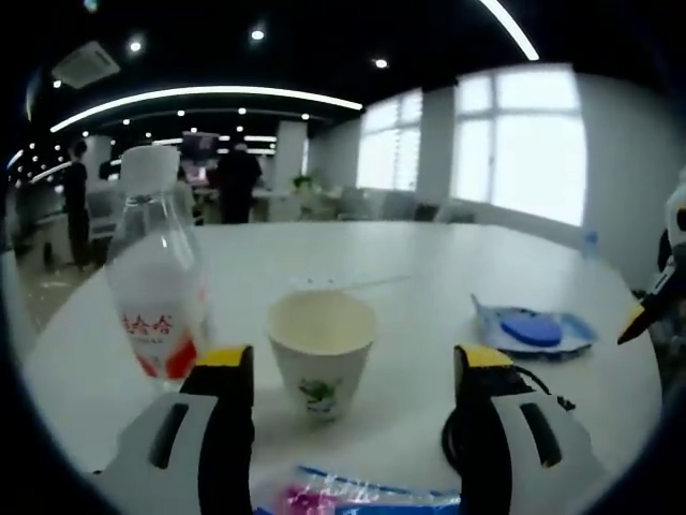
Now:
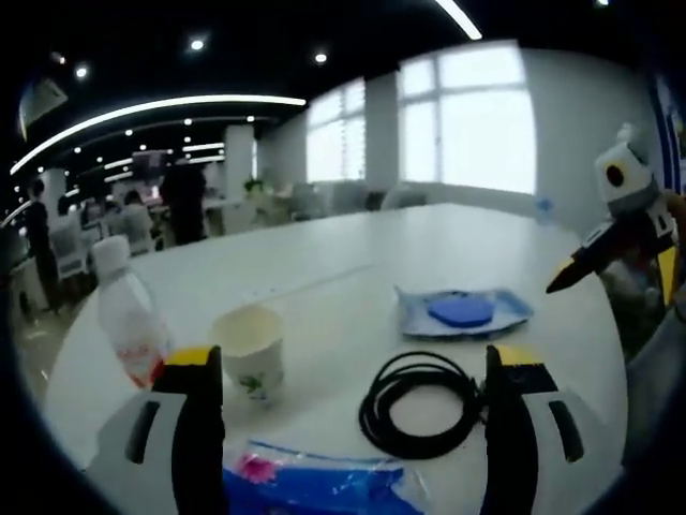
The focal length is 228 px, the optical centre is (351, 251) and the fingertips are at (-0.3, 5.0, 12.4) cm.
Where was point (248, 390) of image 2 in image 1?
[309, 399]
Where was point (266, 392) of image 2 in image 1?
[334, 404]
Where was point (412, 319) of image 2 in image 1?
[489, 331]
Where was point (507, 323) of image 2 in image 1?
[575, 346]
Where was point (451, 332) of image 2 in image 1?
[529, 349]
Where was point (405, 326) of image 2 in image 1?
[485, 338]
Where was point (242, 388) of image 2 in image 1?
[300, 396]
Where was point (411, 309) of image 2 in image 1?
[488, 321]
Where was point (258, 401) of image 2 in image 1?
[319, 414]
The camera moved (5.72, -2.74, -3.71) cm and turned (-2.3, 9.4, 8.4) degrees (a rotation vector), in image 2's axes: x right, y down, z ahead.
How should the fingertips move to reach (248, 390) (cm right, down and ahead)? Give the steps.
Same point in image 1: (309, 399)
Lens distortion: too large to triangulate
Estimated depth ≈ 15.4 cm
Right of the camera ≈ -8.9 cm
Down from the camera ≈ 11.8 cm
From the fingertips = (right, down, depth) − fingertips = (-8.9, 11.8, 15.4) − (-0.3, 5.0, 12.4) = (-8.6, 6.8, 3.0) cm
Between the fingers? no
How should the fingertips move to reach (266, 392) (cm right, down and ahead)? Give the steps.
Same point in image 1: (334, 404)
Lens distortion: too large to triangulate
Estimated depth ≈ 16.0 cm
Right of the camera ≈ -7.4 cm
Down from the camera ≈ 12.2 cm
From the fingertips = (right, down, depth) − fingertips = (-7.4, 12.2, 16.0) − (-0.3, 5.0, 12.4) = (-7.1, 7.2, 3.6) cm
Between the fingers? no
